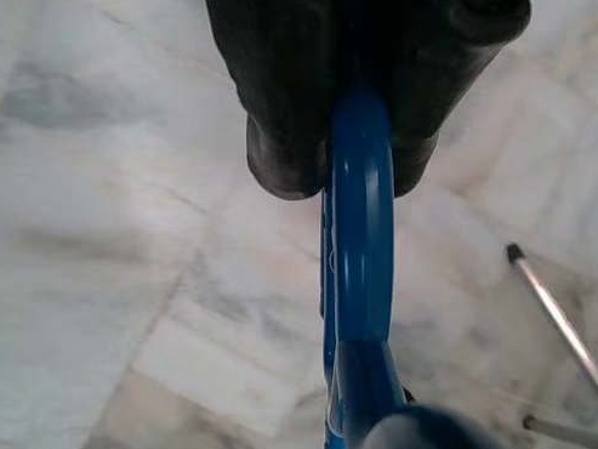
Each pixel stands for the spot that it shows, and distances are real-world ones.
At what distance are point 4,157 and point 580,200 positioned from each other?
947 mm

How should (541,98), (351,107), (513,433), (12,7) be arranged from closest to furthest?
(351,107) < (12,7) < (541,98) < (513,433)

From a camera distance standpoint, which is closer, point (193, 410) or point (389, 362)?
point (389, 362)

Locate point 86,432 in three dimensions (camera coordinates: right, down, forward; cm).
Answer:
(-36.2, 35.6, 85.6)

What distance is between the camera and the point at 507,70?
2.511 feet

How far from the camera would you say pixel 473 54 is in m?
0.058

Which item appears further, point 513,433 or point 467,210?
point 513,433

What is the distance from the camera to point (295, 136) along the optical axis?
0.074 metres

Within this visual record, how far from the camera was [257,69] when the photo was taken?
64 mm

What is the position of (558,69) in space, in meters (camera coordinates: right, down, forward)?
(0.440, -0.263, 0.777)

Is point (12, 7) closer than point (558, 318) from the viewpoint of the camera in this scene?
Yes

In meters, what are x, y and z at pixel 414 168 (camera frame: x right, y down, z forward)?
(0.020, -0.010, 0.082)

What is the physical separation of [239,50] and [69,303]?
80.1 centimetres

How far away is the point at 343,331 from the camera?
7.2cm

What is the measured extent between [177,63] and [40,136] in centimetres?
21.5

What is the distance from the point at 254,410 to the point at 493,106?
68.6 cm

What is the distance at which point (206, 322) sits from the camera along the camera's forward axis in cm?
82.1

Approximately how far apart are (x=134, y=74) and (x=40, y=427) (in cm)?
60.6

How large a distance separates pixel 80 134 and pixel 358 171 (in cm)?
71.3

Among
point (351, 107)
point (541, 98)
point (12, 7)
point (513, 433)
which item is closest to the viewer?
point (351, 107)

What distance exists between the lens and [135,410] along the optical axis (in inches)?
33.72

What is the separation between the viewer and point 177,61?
0.676 metres

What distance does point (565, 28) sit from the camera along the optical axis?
29.85 inches
